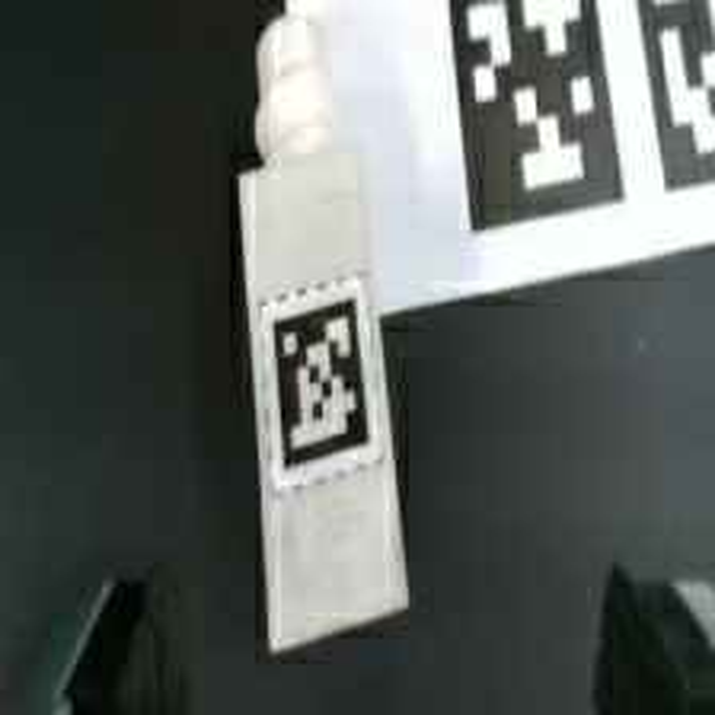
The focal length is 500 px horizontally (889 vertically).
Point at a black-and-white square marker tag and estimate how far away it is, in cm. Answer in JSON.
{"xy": [537, 122], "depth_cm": 15.7}
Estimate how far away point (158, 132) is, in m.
0.156
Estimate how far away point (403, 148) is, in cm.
15.6
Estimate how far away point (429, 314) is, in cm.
14.9
